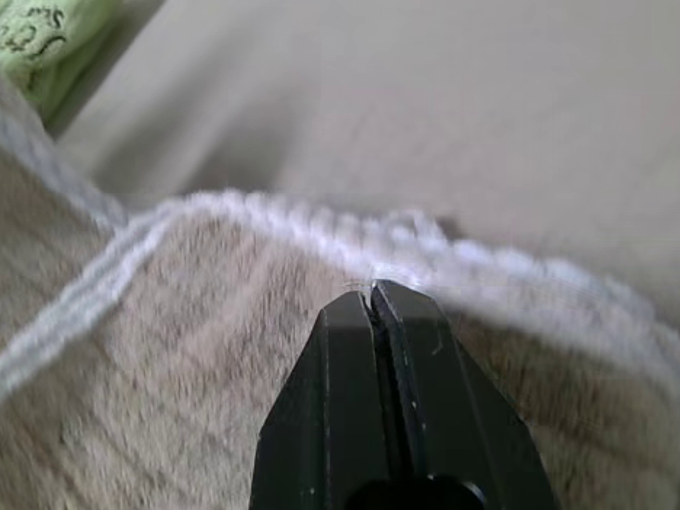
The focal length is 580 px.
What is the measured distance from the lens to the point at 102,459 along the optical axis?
0.11 meters

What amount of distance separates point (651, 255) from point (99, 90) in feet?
1.08

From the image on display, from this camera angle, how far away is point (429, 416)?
63 millimetres

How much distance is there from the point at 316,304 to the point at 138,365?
43mm

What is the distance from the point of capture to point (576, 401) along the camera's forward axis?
0.09m

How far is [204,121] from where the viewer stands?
9.94 inches

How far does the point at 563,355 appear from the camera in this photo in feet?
0.30

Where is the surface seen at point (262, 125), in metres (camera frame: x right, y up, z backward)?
(-0.031, 0.051, -0.224)

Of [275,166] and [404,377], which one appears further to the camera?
[275,166]

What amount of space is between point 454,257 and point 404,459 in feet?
0.20

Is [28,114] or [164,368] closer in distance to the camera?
[164,368]

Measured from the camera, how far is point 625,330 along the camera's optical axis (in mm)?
91

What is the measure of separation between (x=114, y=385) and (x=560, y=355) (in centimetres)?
9.1

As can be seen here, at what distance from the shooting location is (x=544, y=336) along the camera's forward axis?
9.4 centimetres

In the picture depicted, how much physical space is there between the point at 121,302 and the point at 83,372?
19 mm

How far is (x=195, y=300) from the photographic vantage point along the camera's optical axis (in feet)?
0.43

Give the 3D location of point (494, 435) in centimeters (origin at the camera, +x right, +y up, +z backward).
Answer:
(1.7, -2.0, -6.3)

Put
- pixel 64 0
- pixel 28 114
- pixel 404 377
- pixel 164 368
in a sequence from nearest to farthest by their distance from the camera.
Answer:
pixel 404 377 → pixel 164 368 → pixel 28 114 → pixel 64 0

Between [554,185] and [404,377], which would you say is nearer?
[404,377]

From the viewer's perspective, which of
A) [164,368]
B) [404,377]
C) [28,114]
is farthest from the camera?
[28,114]

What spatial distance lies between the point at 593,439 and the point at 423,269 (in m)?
0.04

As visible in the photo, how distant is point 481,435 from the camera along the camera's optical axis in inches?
2.45

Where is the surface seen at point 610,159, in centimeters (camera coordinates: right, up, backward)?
(6.3, 2.2, -13.7)
